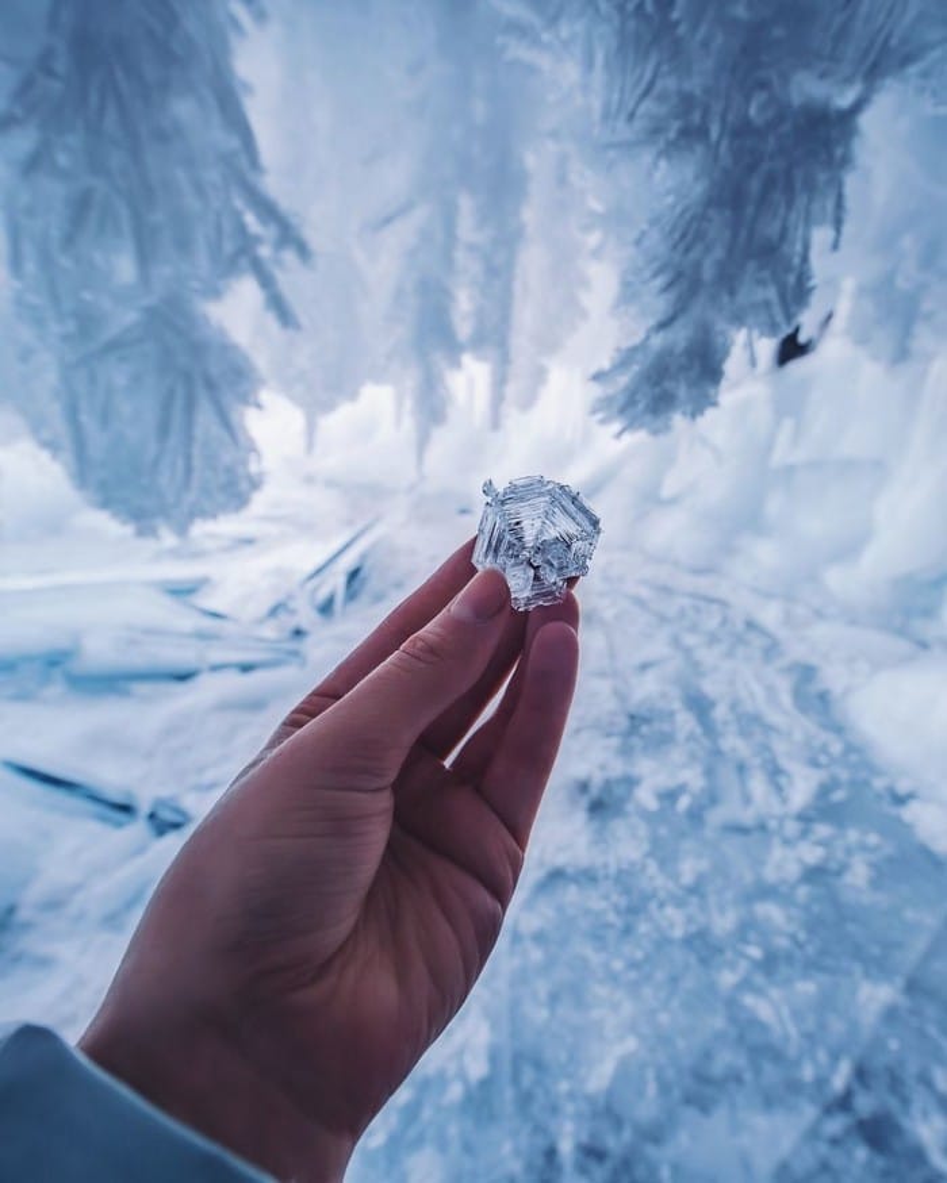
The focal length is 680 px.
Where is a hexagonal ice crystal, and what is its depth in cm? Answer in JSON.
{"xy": [536, 538], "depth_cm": 16.5}
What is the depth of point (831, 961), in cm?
24.5
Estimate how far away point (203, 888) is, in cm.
13.4
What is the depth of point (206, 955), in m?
0.13
